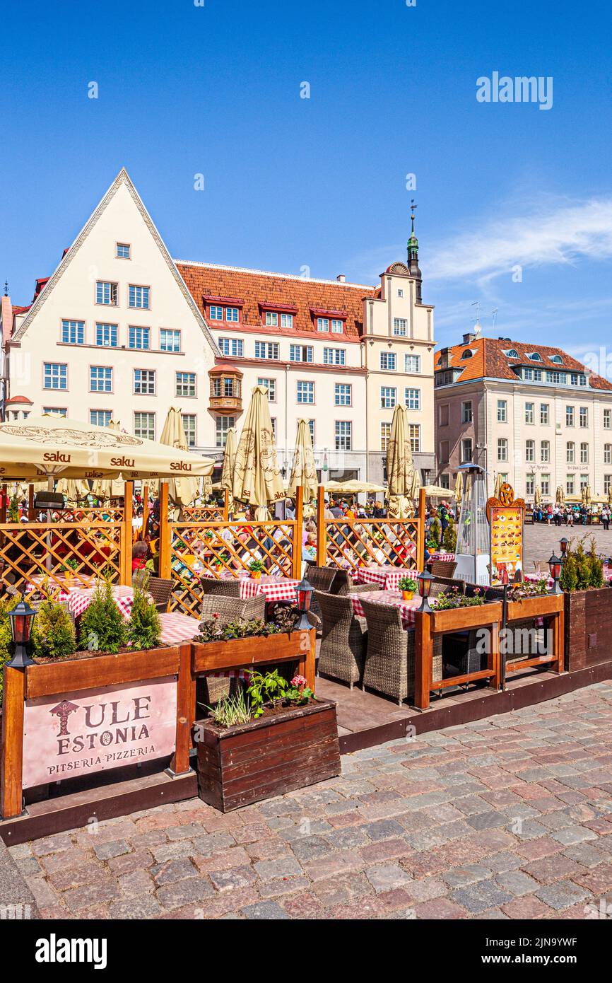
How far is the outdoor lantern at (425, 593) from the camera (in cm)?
632.8
